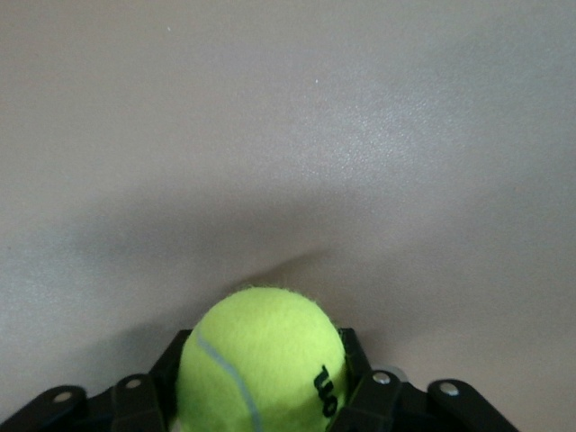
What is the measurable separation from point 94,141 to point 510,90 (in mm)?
193

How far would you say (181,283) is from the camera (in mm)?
165

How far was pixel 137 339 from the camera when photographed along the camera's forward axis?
167 mm

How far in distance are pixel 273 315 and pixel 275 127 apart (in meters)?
0.08

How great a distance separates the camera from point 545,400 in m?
0.17

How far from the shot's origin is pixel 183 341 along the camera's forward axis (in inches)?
5.63

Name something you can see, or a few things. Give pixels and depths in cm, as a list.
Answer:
- tennis ball [261,365]: 11.2 cm

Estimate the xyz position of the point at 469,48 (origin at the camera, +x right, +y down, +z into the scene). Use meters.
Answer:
(0.081, -0.077, 0.156)

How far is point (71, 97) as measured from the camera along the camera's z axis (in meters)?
0.16

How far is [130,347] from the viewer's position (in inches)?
6.60

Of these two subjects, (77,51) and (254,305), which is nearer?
(254,305)

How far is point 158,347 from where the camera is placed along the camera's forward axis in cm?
16.8

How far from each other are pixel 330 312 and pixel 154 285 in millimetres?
85

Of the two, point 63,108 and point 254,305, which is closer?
point 254,305

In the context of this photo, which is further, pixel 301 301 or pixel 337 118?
pixel 337 118

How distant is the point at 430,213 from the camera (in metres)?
0.16

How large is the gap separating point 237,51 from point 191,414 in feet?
0.48

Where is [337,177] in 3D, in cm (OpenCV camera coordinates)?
(2.2, -1.8, 16.1)
